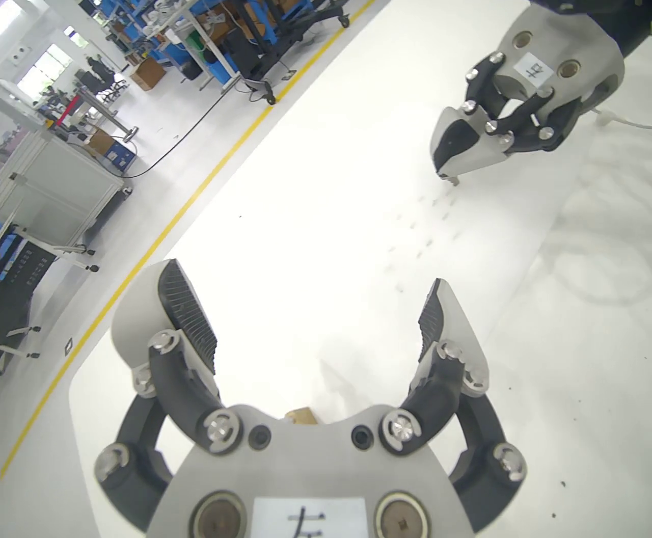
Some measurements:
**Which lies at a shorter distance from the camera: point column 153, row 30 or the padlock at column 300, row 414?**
The padlock at column 300, row 414 is closer.

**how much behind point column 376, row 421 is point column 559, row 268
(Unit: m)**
Point column 559, row 268 is farther by 0.121m.

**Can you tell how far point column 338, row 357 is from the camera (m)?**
I'd estimate 0.224m.

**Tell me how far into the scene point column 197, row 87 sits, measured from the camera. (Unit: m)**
That's 3.046m.

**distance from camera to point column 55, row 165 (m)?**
Around 2.046m.

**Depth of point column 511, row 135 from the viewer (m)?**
That's 0.156m.

